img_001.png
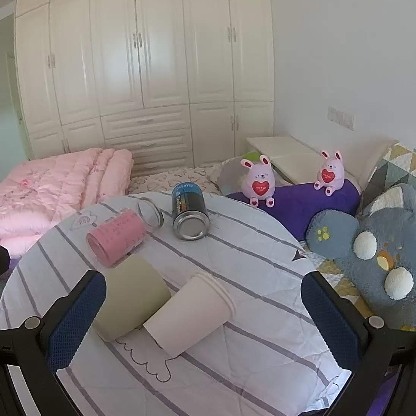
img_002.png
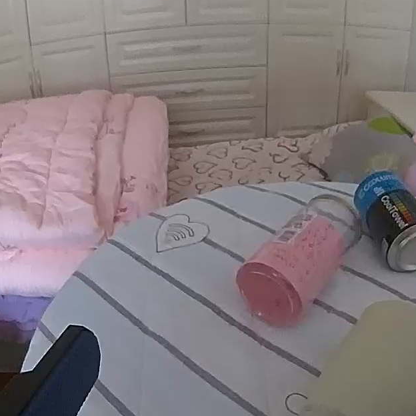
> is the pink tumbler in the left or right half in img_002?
Right.
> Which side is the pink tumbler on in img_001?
Left.
